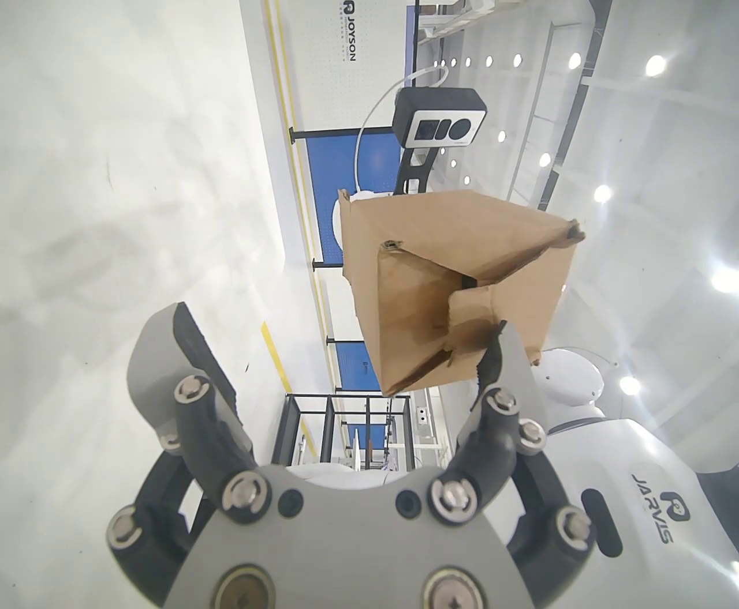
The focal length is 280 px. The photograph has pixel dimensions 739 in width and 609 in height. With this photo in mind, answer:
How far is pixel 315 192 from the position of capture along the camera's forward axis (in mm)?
3063

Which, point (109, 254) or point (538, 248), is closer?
point (538, 248)

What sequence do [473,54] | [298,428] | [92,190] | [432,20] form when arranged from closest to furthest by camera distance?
[92,190] < [298,428] < [432,20] < [473,54]

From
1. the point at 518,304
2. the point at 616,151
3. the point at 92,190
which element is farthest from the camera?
the point at 616,151

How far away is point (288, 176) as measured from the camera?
265.8 cm

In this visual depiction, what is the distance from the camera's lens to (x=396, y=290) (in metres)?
0.12

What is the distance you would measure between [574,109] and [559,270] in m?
5.80

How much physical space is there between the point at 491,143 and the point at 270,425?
662.3 cm

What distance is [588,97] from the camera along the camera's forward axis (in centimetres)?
365.7

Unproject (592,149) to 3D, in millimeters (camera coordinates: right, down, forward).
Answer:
(3444, -2315, 3720)

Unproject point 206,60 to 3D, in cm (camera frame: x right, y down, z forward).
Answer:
(-16.4, -28.0, 28.9)

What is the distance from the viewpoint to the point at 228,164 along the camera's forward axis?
0.35 meters

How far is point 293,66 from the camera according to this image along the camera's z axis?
90.57 inches

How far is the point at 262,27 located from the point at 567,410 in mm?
3044

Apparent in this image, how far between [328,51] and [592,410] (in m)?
2.98

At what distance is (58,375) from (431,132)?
12.06 inches

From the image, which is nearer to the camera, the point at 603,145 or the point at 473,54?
the point at 603,145

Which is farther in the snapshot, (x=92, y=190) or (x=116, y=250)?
(x=116, y=250)

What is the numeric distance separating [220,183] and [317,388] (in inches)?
139.10

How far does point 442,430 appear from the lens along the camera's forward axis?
17.268ft

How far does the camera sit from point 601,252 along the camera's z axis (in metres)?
3.76

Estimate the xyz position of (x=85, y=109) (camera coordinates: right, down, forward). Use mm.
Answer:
(-172, -129, 160)

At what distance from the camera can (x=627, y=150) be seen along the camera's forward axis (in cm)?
324.2
